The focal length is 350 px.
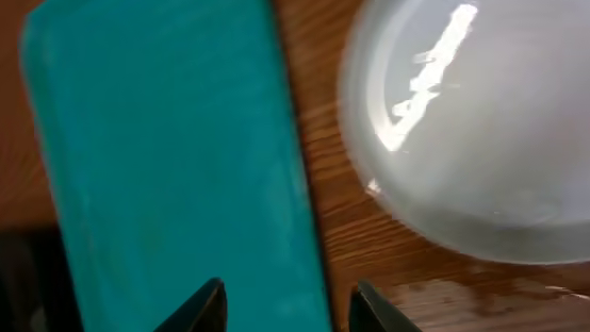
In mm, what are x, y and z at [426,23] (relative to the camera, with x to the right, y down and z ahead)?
(78, -85, 208)

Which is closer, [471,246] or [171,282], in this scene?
[471,246]

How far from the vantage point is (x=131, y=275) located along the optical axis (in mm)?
358

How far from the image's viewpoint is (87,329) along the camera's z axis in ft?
1.26

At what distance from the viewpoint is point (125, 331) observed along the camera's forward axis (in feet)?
1.23

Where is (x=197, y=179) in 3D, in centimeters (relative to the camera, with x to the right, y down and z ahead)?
(-8.6, 1.2, 30.4)

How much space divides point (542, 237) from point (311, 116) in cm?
16.0

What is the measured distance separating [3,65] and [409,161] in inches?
19.16

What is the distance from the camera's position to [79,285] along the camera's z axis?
0.38m

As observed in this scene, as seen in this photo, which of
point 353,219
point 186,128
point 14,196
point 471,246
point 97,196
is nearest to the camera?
point 471,246

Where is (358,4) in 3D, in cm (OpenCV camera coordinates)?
(4.2, -10.8, 23.2)

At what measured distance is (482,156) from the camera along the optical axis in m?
0.21

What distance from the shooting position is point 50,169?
39.2 centimetres

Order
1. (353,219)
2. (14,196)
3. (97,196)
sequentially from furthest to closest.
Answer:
(14,196), (97,196), (353,219)

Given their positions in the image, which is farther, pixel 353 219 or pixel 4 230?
pixel 4 230

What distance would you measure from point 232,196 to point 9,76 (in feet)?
1.14

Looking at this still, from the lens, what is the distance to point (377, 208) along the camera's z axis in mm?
242

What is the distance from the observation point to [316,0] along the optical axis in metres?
0.24

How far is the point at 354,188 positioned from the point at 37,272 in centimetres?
36.7

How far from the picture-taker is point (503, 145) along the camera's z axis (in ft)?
0.67

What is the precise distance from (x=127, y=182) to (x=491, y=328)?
1.085ft

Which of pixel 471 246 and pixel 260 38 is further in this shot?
pixel 260 38

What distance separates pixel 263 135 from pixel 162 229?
0.481 ft
